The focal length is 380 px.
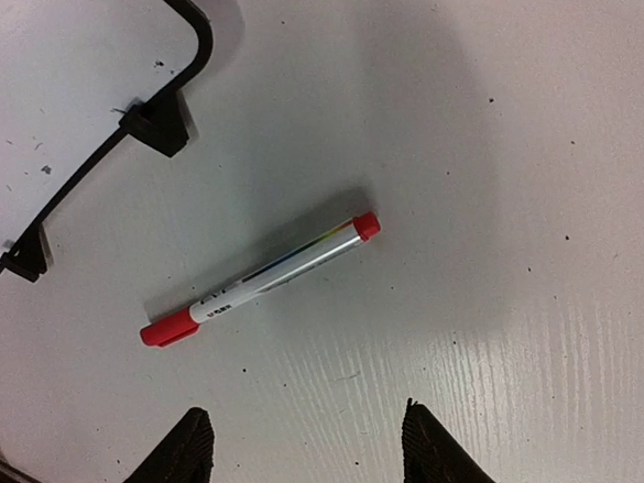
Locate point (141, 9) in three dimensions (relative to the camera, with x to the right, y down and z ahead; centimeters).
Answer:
(-6.5, -8.4, 10.8)

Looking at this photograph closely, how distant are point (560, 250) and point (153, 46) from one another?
0.18 metres

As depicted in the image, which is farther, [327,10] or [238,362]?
[238,362]

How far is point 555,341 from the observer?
136 mm

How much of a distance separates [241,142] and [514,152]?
11.7cm

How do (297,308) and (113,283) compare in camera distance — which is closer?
(297,308)

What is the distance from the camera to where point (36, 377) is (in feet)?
0.86

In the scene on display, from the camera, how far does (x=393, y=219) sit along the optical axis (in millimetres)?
151

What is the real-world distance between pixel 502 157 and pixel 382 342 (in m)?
0.09

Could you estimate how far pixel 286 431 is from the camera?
0.597ft

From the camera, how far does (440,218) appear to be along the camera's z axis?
0.14m

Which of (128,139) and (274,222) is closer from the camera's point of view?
(274,222)

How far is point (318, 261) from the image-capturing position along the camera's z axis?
16.1 centimetres

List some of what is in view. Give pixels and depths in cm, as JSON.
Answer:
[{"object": "slim red-capped marker", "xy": [262, 280], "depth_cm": 17.1}]

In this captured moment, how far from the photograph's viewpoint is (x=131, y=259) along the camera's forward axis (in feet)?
0.65

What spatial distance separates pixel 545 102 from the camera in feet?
0.41

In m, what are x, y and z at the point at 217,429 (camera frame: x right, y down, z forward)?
(-0.025, 0.046, 0.082)

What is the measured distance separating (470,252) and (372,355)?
62mm
